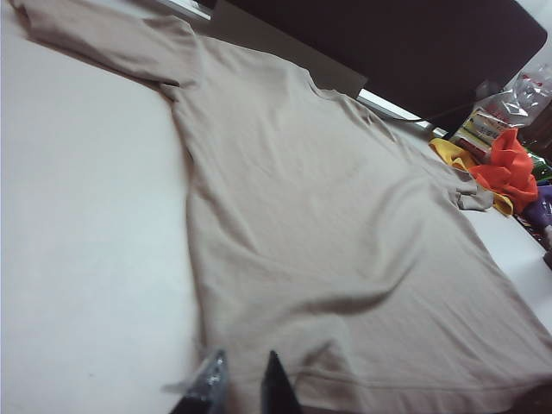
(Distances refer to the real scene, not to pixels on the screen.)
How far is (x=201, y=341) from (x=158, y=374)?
3.4 cm

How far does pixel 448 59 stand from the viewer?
903mm

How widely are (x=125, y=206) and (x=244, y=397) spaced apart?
0.531 ft

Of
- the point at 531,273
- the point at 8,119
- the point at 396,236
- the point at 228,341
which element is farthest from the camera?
the point at 531,273

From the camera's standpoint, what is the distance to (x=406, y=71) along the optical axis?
0.910 m

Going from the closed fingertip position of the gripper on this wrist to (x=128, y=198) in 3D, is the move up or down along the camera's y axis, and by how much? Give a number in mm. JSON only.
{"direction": "up", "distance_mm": 45}

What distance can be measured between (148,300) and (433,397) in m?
0.239

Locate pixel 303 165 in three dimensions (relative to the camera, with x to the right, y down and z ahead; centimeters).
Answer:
(2.5, -5.4, 49.4)

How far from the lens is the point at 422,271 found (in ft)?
1.518

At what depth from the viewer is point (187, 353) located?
23.5cm

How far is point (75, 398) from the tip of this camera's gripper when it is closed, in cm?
14.1

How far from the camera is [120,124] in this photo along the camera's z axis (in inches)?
14.02

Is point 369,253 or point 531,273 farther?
point 531,273

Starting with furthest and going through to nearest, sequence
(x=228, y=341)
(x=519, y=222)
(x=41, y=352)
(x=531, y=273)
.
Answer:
1. (x=519, y=222)
2. (x=531, y=273)
3. (x=228, y=341)
4. (x=41, y=352)

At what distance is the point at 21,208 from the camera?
244 mm

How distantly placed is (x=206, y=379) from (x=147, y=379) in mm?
152

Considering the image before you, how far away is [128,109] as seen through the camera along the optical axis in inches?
14.95

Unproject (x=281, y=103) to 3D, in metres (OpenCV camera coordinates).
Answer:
(-0.003, -0.160, 0.600)

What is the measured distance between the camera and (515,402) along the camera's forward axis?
378 mm

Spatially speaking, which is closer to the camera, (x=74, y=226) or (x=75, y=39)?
(x=74, y=226)

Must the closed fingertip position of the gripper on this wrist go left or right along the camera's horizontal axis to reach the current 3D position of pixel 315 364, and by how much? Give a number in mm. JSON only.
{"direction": "right", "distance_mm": 31}

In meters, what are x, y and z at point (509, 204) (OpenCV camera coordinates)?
(0.503, -0.007, 0.877)

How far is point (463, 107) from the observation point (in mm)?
1026

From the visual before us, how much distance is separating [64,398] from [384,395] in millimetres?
213

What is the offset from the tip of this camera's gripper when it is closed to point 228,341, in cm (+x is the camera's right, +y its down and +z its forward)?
(-2.4, 4.2, 13.9)

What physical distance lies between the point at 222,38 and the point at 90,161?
18.80 inches

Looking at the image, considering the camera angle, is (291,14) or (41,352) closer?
(41,352)
